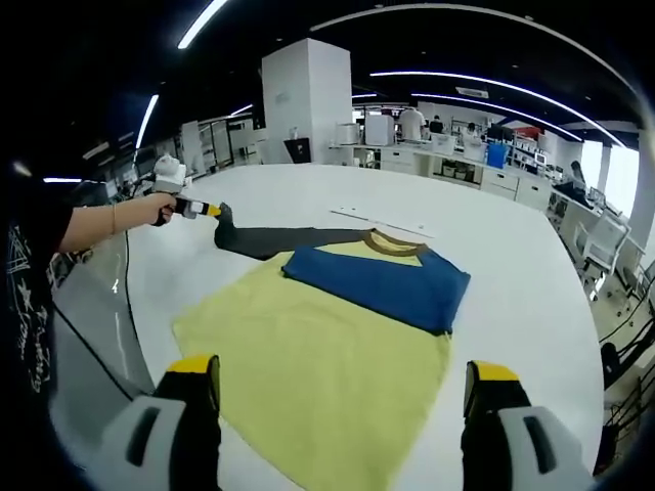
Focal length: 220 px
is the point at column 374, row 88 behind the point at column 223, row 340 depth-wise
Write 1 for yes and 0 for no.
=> 1
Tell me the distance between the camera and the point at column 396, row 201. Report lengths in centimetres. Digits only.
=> 65
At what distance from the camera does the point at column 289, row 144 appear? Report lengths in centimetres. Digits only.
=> 223
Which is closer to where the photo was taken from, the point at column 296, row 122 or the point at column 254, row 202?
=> point at column 254, row 202
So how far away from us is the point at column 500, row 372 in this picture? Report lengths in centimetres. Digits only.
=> 7
